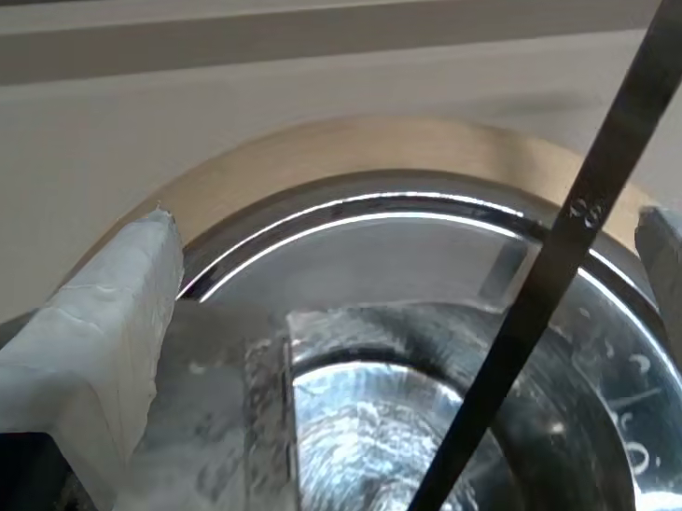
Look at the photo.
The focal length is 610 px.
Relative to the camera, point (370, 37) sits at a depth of 11.8 in.
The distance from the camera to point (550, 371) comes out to 9.0 in.
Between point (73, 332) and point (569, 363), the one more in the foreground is point (73, 332).
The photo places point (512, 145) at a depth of 10.6 in.
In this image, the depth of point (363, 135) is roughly 10.6 in.
